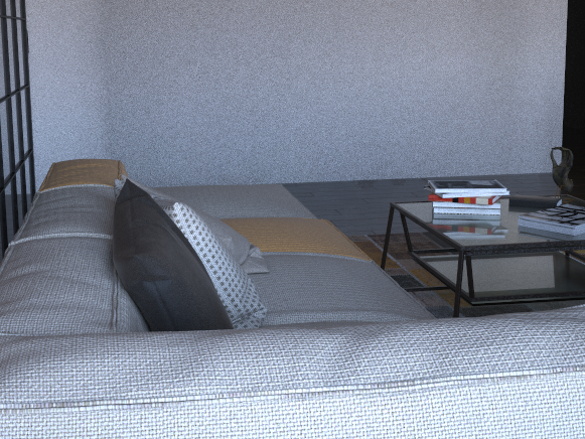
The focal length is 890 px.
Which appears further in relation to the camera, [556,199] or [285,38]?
[285,38]

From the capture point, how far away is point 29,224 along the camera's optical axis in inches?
88.7

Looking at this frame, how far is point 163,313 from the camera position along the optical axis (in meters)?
1.71

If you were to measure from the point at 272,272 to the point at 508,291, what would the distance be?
101 centimetres

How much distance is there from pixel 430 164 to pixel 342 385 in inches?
219

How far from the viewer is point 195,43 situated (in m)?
6.15

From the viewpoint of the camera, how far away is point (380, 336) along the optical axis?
133cm

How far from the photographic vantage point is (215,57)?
620 centimetres

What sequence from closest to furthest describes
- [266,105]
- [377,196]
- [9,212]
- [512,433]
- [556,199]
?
[512,433]
[556,199]
[9,212]
[377,196]
[266,105]

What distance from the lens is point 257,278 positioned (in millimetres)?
2493

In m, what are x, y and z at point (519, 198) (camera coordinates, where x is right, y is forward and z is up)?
(0.88, 3.56, 0.08)

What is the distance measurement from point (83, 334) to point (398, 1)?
17.9ft

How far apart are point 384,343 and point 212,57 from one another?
5105mm

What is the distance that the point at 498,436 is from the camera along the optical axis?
1.25 meters

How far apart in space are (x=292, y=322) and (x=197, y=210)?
1.66ft

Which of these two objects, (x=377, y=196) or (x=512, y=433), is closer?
(x=512, y=433)

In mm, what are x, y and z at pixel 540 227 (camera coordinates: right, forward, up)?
(853, 3153, -24)

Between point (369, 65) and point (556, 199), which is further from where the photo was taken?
point (369, 65)

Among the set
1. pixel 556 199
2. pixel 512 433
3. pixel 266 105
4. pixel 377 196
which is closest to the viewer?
pixel 512 433

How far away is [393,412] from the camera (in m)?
1.22

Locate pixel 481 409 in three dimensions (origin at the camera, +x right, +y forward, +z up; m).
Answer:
(0.26, 1.25, -0.26)

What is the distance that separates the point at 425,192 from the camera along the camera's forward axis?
6.07 meters

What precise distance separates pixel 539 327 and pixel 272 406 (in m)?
0.43
